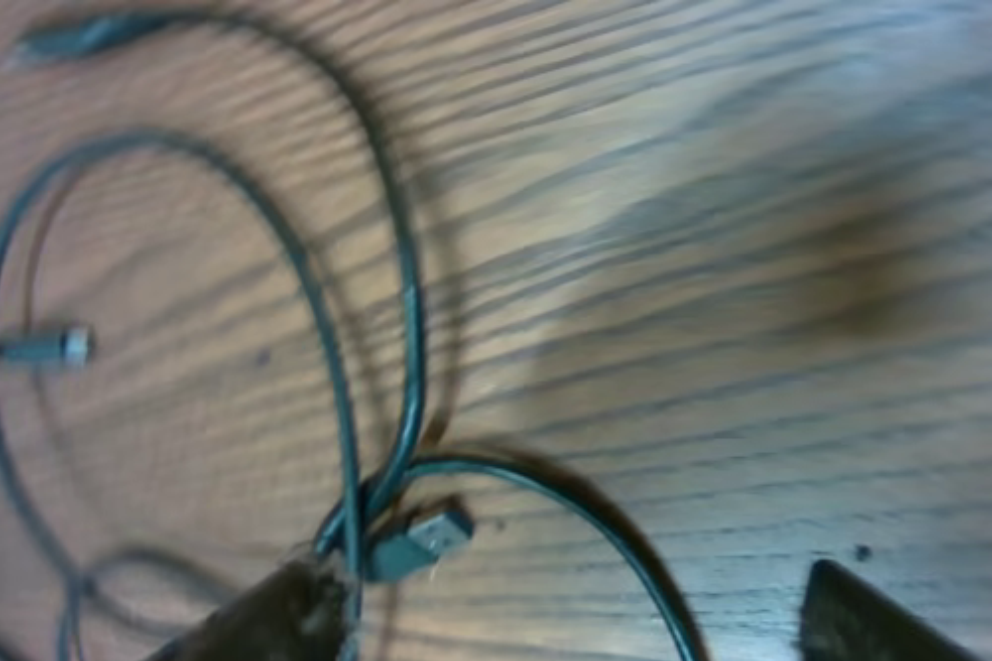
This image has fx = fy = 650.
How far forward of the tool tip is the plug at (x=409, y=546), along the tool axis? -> 6.8 centimeters.
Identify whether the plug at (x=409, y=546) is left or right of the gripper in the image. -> Left.
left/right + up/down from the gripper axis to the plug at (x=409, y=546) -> Left: 4.8 centimeters, down: 5.1 centimeters.
